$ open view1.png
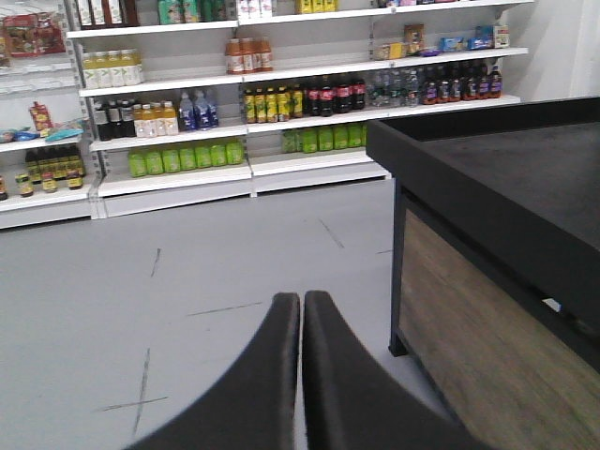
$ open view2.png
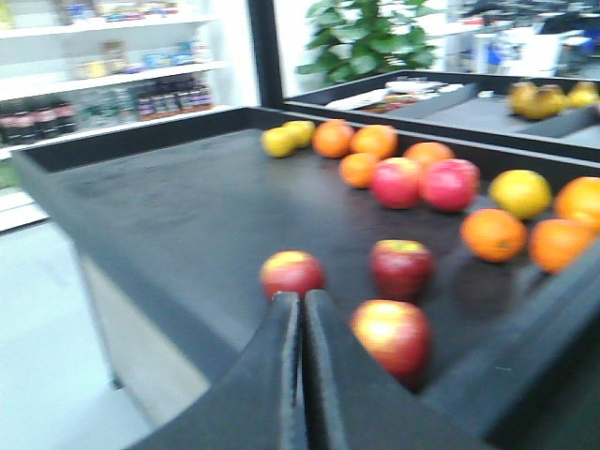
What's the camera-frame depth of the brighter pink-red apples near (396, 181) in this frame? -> Roughly 2.7 ft from the viewpoint.
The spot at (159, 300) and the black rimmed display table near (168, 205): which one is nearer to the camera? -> The spot at (159, 300), it seems.
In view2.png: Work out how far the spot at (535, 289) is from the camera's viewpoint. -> I'd estimate 2.0 ft.
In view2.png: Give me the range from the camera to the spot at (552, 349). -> The camera is 1.3 ft from the spot at (552, 349).
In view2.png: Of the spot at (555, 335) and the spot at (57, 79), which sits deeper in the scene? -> The spot at (57, 79).
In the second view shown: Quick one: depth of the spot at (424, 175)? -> It's roughly 2.7 ft from the lens.
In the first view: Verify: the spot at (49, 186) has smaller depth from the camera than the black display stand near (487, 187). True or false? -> False
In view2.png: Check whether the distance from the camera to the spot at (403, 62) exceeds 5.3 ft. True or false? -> True
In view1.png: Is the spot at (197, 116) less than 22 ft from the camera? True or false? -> True
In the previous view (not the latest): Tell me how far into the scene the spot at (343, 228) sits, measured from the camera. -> About 7.8 ft from the camera.
